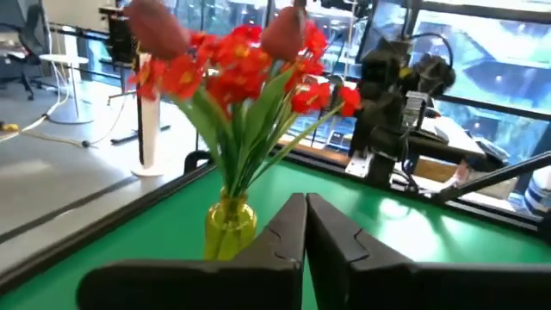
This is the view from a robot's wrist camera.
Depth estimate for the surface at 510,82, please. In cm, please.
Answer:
285
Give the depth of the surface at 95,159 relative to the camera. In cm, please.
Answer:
242
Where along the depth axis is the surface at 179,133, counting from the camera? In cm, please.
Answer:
327
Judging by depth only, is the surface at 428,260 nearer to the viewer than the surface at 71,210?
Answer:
Yes
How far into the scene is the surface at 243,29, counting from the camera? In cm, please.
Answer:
25
